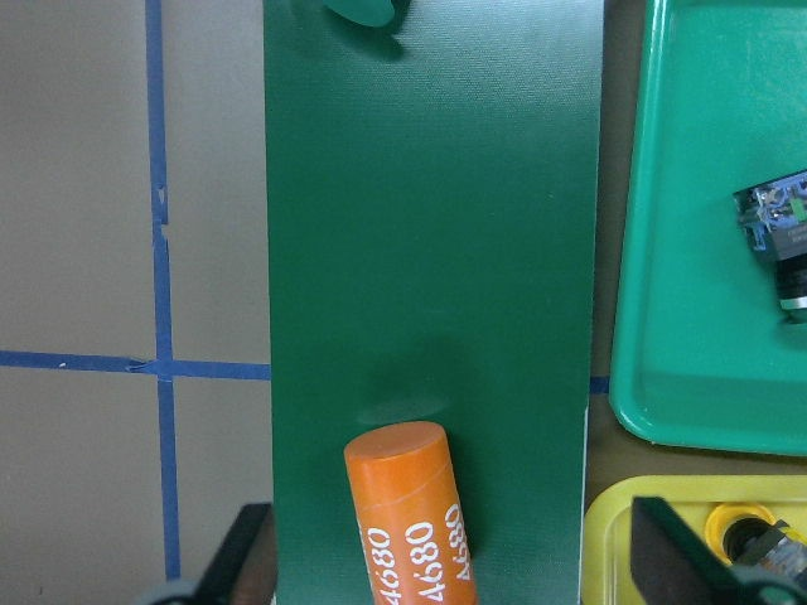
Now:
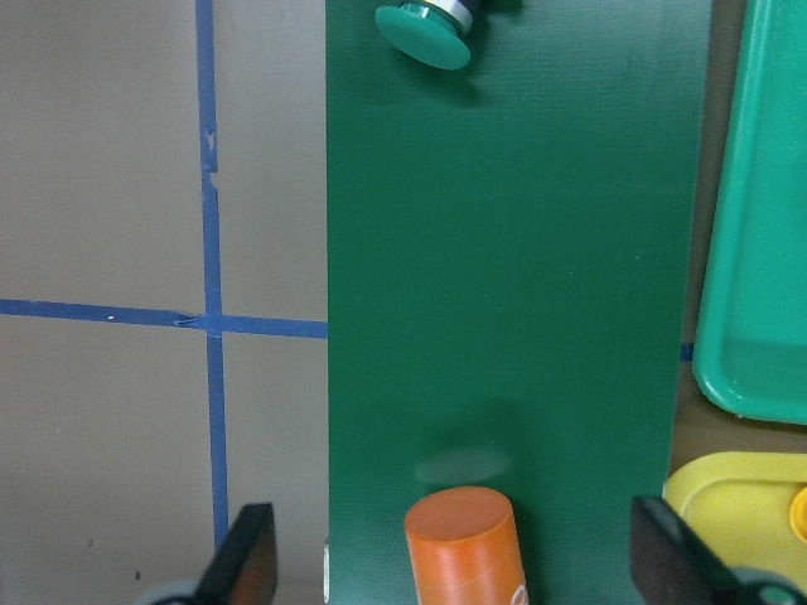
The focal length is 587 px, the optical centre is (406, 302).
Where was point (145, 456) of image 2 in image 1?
[96, 501]
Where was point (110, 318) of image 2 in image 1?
[62, 365]
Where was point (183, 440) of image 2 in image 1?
[134, 483]
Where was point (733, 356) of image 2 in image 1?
[645, 387]
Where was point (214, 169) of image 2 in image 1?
[165, 221]
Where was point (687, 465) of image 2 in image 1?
[608, 489]
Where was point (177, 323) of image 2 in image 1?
[128, 369]
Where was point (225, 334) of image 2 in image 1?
[175, 379]
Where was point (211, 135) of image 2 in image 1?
[161, 190]
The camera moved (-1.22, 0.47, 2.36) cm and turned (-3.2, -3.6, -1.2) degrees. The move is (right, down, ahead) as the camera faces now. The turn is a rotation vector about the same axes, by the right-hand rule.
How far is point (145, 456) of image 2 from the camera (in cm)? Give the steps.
Match in image 1: (96, 501)
Lens distortion: small
Without the rotation = (96, 501) rotated by (3.2, 3.6, 1.2) degrees = (143, 454)
Shift in x = 143 - 145 = -2 px, too small to triangulate
Depth ~ 37.3 cm
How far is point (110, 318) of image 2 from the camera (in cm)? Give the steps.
Match in image 1: (62, 365)
Lens distortion: small
Without the rotation = (62, 365) rotated by (3.2, 3.6, 1.2) degrees = (110, 324)
Shift in y = 324 - 318 = 6 px, too small to triangulate
Depth ~ 36.2 cm
